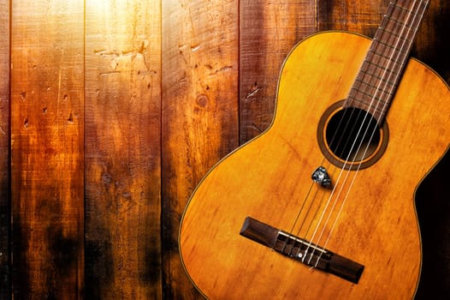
(1) Does the sound hole at pixel column 351, row 137 fit in 120 millimeters of space side to side?
Solution: Yes
(2) how big is the guitar bridge lengthwise
A rough figure will do.
Solution: ~187 millimeters
(3) How long is the fret wire at pixel column 370, row 95 in actual size? A rough figure will do.
Solution: ~56 millimeters
